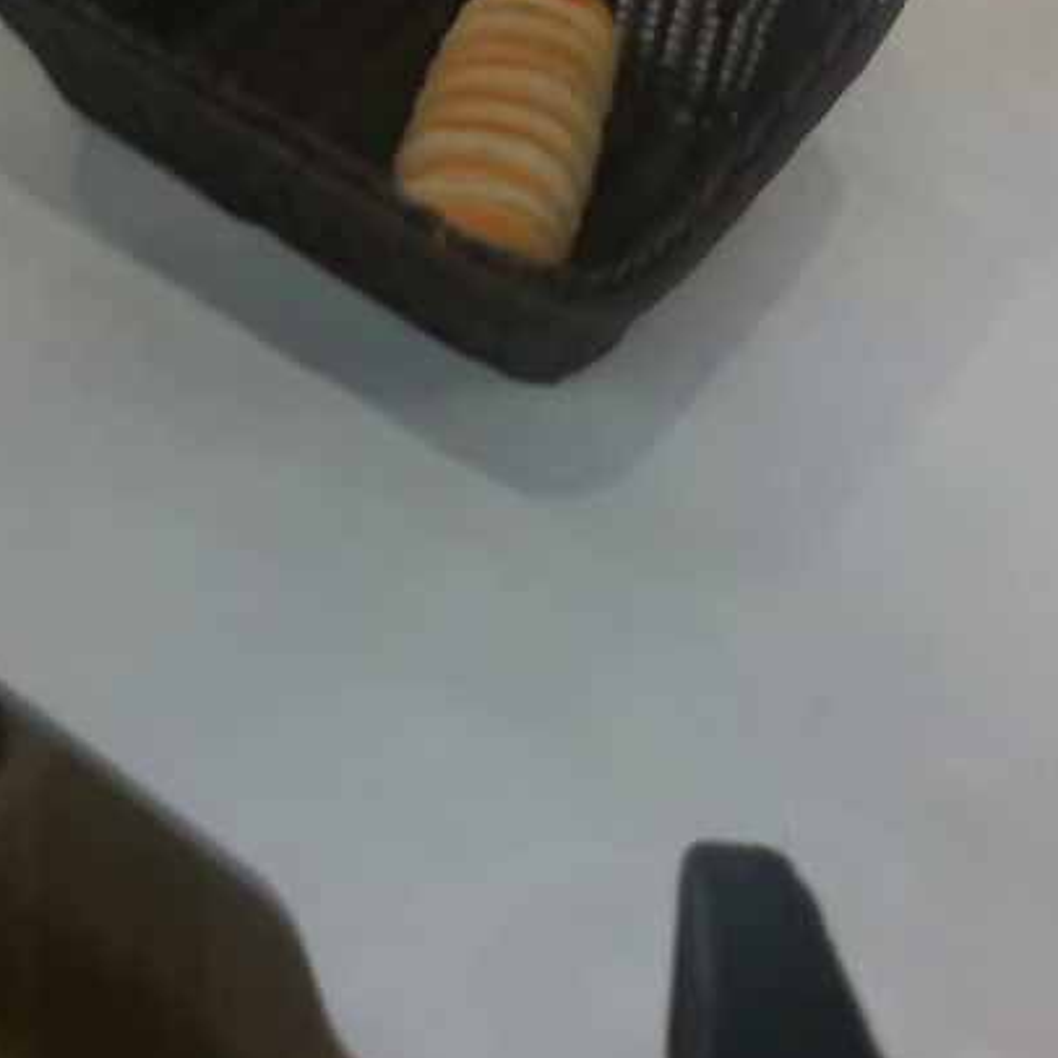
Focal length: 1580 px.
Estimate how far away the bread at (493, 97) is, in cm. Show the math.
Physical span ≈ 6.3 cm
Endpoints: (427, 73), (601, 137)
Span in pixels = √((601 − 427)² + (137 − 73)²) = 185 px
Depth = focal length × physical span ÷ span in pixels = 1580 × 6.3 ÷ 185 = 53.8 cm
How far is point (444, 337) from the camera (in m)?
0.527
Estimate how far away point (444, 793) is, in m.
0.459
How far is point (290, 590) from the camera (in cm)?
49.2
